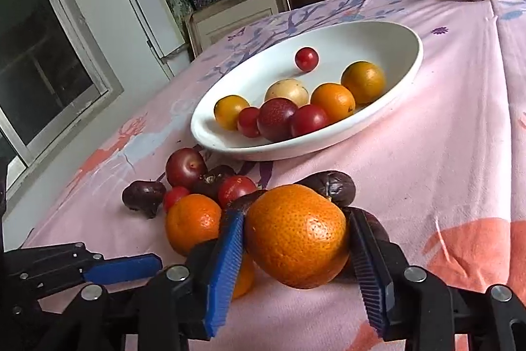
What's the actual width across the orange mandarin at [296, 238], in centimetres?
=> 4.4 centimetres
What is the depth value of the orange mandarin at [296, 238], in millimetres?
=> 104 millimetres
